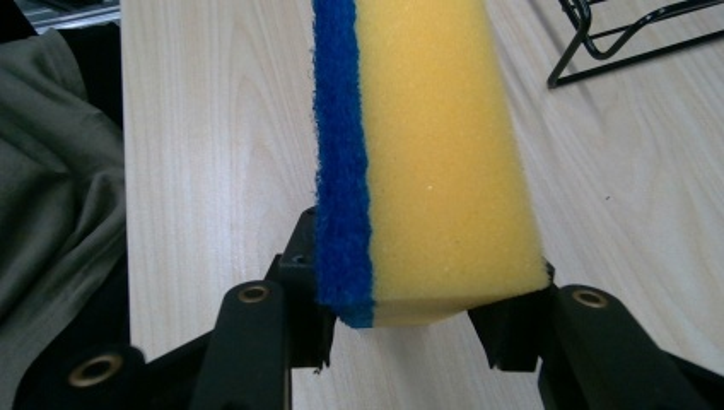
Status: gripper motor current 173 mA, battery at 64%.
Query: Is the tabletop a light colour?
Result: Yes, it is.
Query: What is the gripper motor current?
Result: 173 mA
Query: How far into the scene is the point at (x=118, y=84), counting from the camera? Use a full sentence.
Result: The camera sees the point at (x=118, y=84) at a depth of 32.0 cm.
Query: Depth to the point at (x=600, y=76), please. Use a full sentence.
Result: From the viewpoint of this photo, the point at (x=600, y=76) is 19.3 cm away.
Query: What's the distance from my viewpoint to the point at (x=625, y=265)? Use a full sentence.
Result: The distance between the lens and the point at (x=625, y=265) is 16.1 cm.
Query: Compute the depth of the sponge at (x=427, y=161) in camera coordinates. Use a full sentence.
Result: The estimated depth of the sponge at (x=427, y=161) from the camera is 5.4 cm.
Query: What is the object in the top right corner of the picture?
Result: A black wire rack or stand
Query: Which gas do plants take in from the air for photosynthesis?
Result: Carbon dioxide
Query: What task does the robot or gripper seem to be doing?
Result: It seems to be picking up or moving a sponge.
